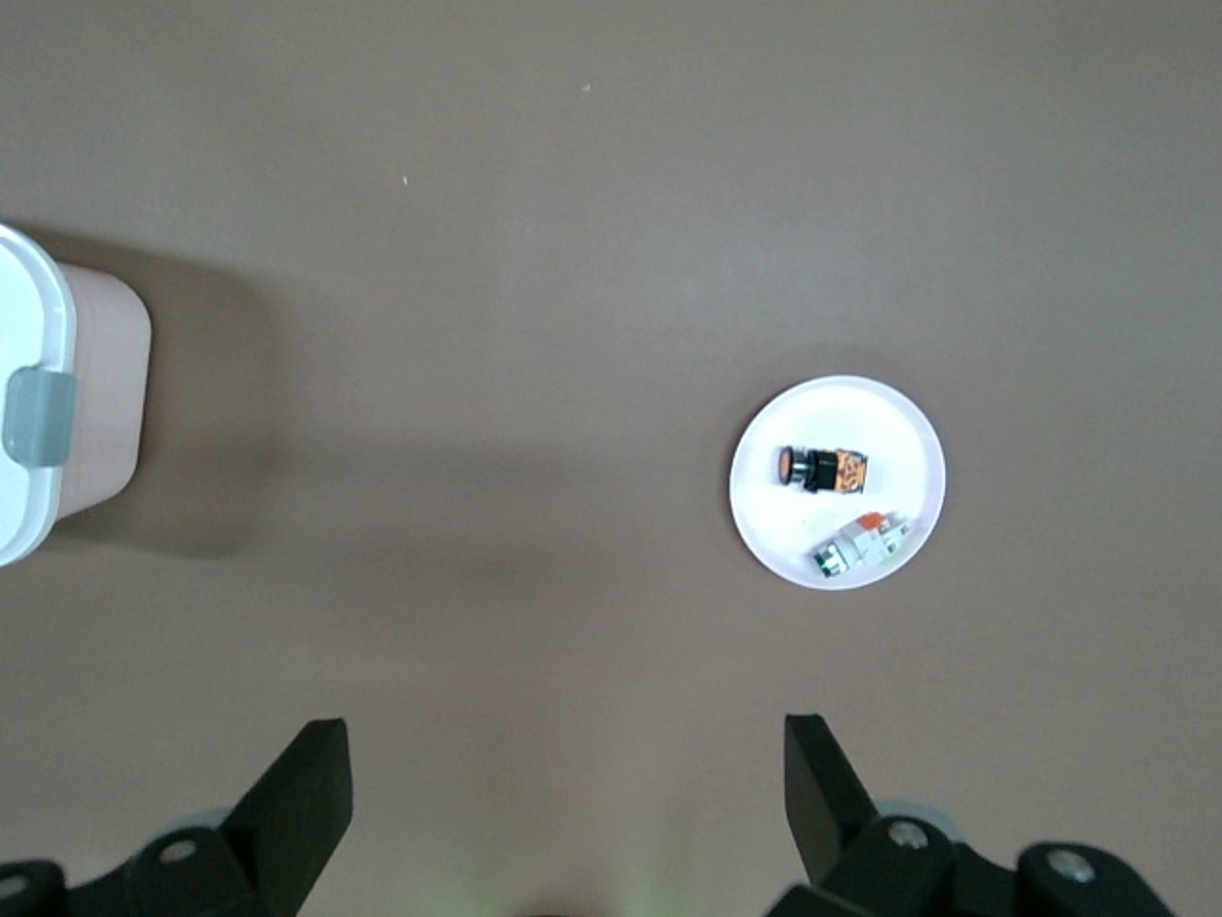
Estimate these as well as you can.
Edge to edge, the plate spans 7.2 inches.
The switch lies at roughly 24.3 inches from the camera.
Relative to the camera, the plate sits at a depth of 24.8 inches.
